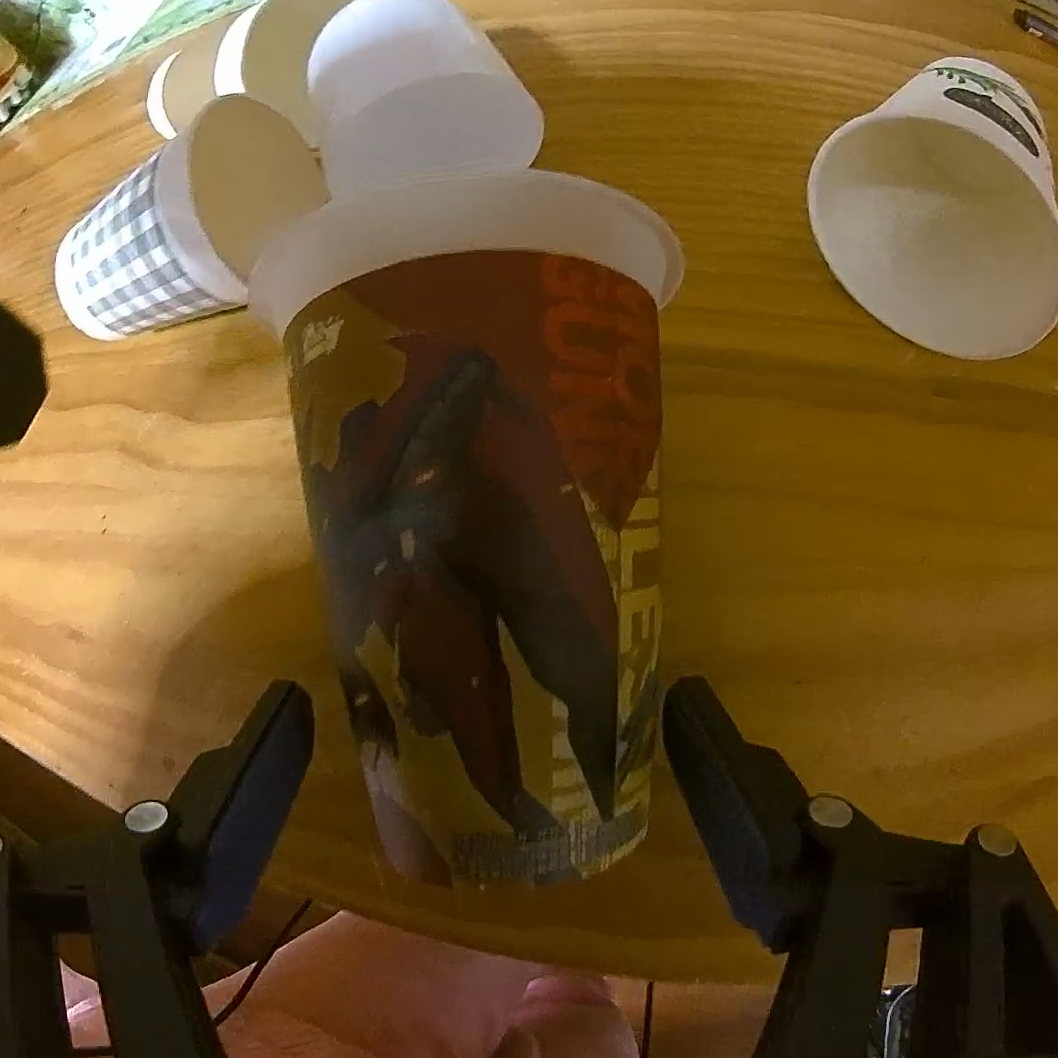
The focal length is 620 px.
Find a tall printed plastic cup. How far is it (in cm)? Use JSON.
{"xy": [467, 333], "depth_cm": 8.6}
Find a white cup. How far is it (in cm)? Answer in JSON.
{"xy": [934, 214], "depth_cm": 10.7}
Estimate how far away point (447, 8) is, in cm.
15.0
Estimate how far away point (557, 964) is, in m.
0.132
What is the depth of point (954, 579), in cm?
12.8
